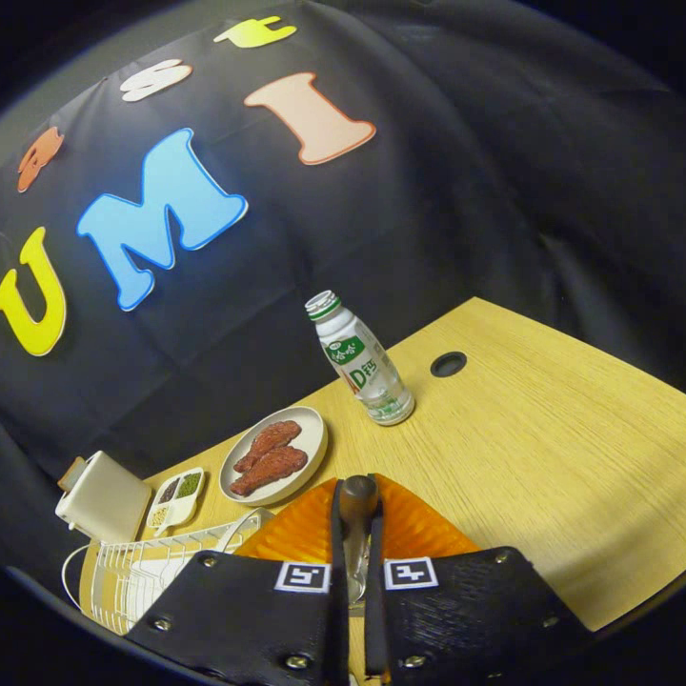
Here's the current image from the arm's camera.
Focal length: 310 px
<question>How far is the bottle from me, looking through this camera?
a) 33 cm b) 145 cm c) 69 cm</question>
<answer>a) 33 cm</answer>
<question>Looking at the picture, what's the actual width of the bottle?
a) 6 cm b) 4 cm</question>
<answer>a) 6 cm</answer>
